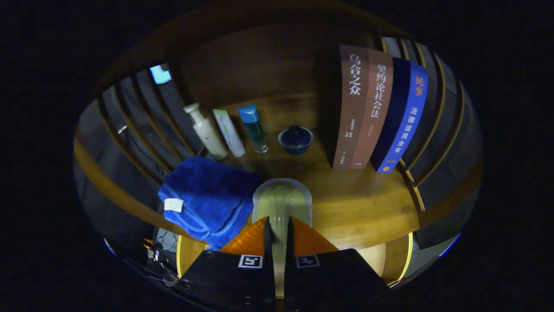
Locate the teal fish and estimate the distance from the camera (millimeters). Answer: Not visible.
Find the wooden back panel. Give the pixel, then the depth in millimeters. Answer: (x=268, y=65), 242 mm
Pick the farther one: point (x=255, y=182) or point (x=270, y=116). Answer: point (x=270, y=116)
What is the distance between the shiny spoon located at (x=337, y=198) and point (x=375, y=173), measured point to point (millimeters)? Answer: Not found.
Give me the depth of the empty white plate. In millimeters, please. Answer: Can't see any empty white plate.
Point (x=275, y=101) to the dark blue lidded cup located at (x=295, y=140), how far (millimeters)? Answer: 132
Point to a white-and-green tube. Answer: (x=229, y=133)
